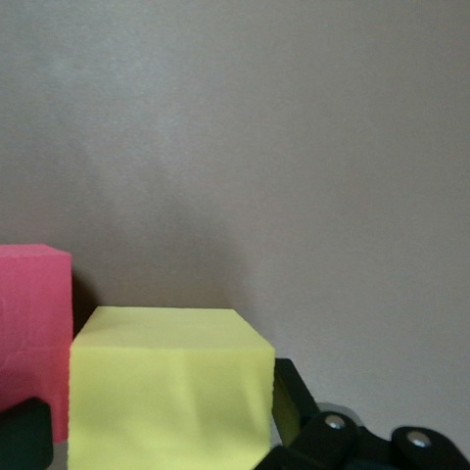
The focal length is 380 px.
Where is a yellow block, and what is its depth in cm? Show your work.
Position in the image: (171, 387)
Opposite edges: (70, 388), (272, 388)
Size in pixels = 272 - 70 = 202 px
Actual size ~ 6.2 cm
Distance = focal length * actual size / size in pixels = 380 * 6.2 / 202 = 11.7 cm
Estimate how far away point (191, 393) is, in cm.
11.6
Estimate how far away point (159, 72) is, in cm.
17.2
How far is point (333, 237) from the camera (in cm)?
18.1
